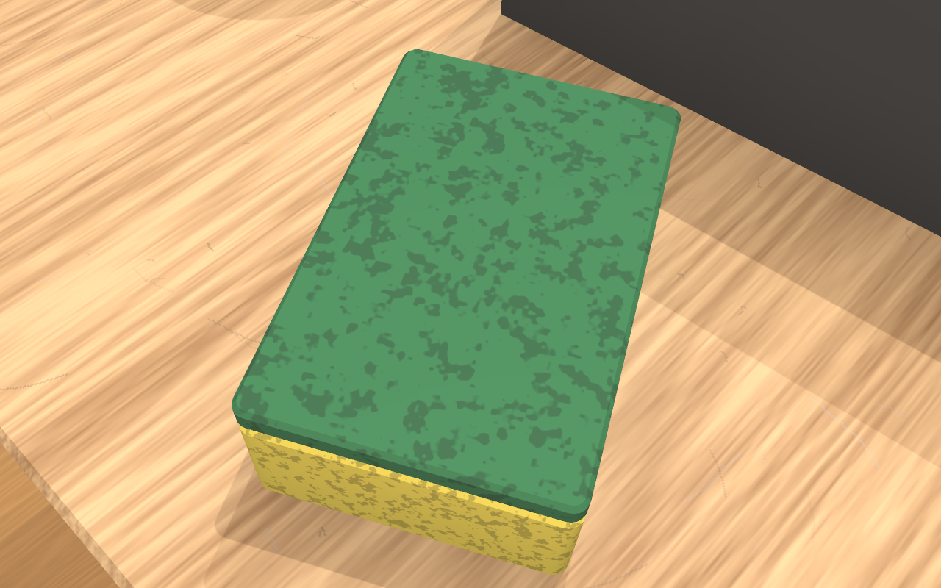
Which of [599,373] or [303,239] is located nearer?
[599,373]

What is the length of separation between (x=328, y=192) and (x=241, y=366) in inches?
2.10

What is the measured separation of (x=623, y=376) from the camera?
210 millimetres

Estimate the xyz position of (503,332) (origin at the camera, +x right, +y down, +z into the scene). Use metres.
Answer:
(0.006, 0.007, 0.174)

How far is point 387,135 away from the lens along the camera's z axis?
0.661 feet

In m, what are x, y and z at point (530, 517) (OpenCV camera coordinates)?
(0.010, 0.039, 0.162)

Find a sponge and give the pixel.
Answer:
(465,311)

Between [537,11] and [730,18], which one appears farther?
[537,11]

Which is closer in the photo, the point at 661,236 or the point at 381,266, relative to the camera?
the point at 381,266

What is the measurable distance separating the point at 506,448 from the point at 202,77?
154 mm

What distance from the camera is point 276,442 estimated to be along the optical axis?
0.554 feet

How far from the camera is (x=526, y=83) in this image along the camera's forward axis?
0.696ft

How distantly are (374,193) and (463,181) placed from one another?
0.061 ft

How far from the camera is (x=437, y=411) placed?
0.540ft

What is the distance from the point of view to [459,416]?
16.4 centimetres

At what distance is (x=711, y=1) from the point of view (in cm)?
23.1

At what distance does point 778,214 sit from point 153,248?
15.6 cm

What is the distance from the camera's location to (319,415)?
163 millimetres
